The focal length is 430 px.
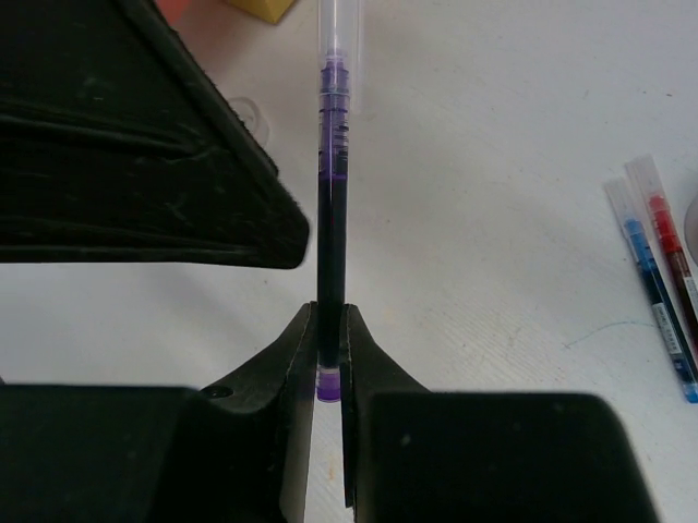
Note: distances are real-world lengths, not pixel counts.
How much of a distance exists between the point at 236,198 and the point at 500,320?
0.222 metres

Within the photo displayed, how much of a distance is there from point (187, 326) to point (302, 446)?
24.1 cm

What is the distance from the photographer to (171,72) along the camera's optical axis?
0.080 metres

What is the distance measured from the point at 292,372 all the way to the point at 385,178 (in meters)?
0.250

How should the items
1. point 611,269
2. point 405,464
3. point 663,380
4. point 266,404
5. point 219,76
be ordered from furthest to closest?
1. point 219,76
2. point 611,269
3. point 663,380
4. point 266,404
5. point 405,464

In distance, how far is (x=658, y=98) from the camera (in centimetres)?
29.3

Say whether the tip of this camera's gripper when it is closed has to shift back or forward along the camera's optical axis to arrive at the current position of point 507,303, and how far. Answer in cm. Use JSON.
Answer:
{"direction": "forward", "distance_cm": 12.7}

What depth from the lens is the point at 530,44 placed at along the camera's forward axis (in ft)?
1.065

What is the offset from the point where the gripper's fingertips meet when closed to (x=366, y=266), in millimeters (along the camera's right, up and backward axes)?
(19, 18, -154)

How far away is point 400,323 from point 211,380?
0.463 feet

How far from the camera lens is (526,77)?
0.318 meters

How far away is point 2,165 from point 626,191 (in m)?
0.313

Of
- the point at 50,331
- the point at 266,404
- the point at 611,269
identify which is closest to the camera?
the point at 266,404

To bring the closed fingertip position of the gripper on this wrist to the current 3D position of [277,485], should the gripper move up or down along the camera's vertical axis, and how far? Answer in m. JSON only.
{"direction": "down", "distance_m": 0.019}

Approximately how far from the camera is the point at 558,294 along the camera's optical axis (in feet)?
0.889

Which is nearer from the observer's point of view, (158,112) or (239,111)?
(158,112)

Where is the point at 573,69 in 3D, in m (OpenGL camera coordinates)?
(0.165, 0.147, -0.312)

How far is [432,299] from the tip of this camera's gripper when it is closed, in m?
0.151

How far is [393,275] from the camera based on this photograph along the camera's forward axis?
0.297 metres

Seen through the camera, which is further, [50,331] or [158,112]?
[50,331]

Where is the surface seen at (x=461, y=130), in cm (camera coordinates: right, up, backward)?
(8.4, 10.3, -31.7)

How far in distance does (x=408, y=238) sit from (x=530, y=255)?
0.082 m

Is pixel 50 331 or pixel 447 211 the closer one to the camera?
pixel 447 211

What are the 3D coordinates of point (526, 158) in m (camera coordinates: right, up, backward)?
(0.125, 0.078, -0.300)

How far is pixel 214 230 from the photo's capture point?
0.096 meters

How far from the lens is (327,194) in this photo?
0.453 ft

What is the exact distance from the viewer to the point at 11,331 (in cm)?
35.1
